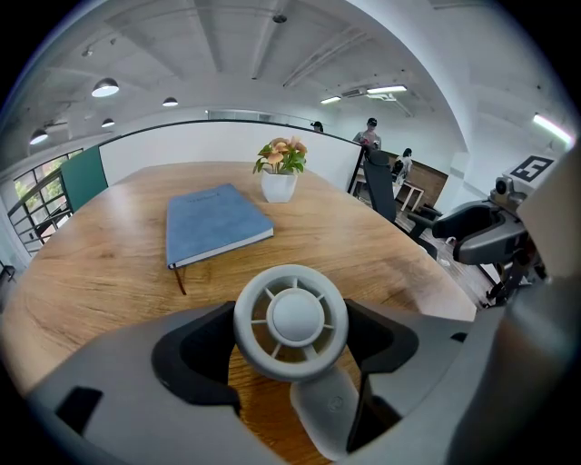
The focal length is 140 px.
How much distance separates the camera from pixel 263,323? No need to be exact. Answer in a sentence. Pixel 263,323 lies at roughly 7 centimetres from the camera.
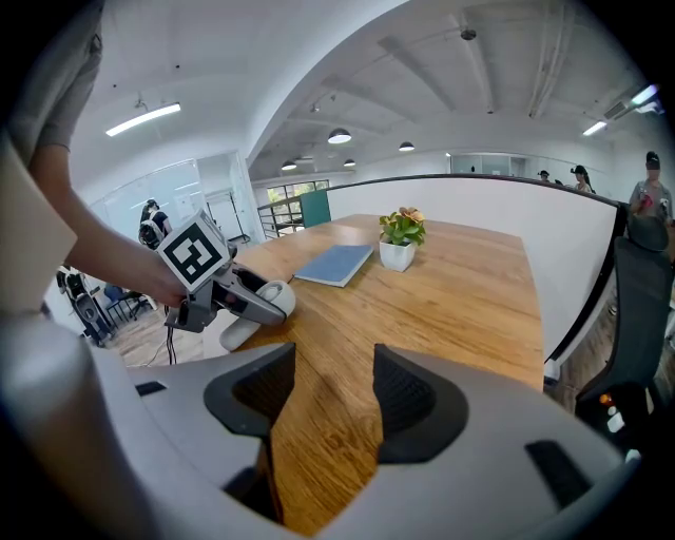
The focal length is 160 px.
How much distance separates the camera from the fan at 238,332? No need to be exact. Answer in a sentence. The fan at 238,332 lies at roughly 20 centimetres from the camera.
